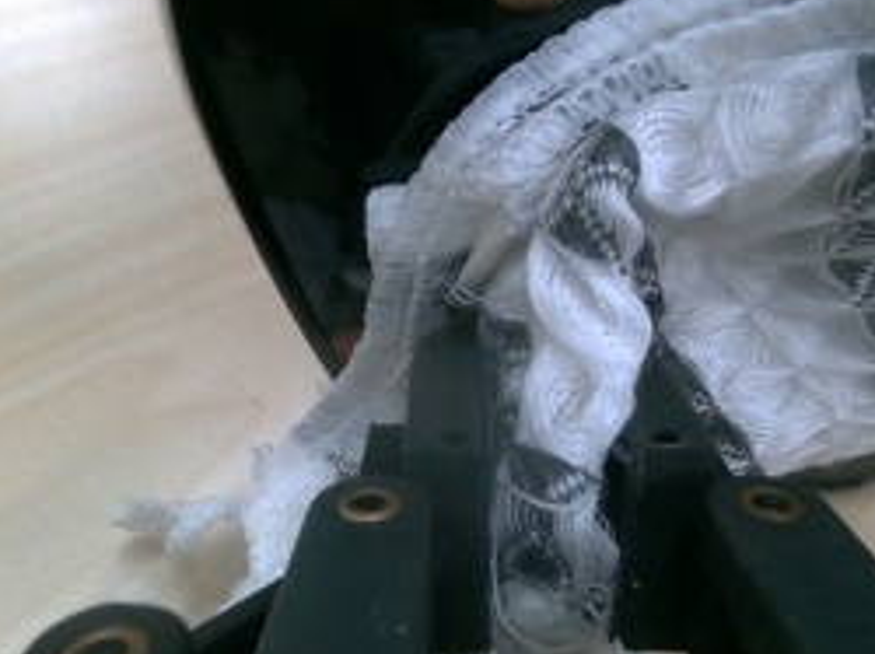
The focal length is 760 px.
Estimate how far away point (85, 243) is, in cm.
17.2
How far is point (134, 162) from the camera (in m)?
0.188
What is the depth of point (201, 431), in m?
0.155
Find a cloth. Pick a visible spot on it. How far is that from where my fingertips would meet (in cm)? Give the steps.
Where the fingertips would meet: pixel (520, 386), depth ≈ 11.4 cm
Cloth: pixel (768, 187), depth ≈ 8.2 cm
Forward = object depth − fingertip depth = 8.2 − 11.4 = -3.2 cm
Right of the fingertips ≈ 2.4 cm
Down from the fingertips ≈ -2.4 cm
Total distance = √(forward² + right² + down²) = √((-3.2)² + 2.4² + (-2.4)²) = 4.7 cm
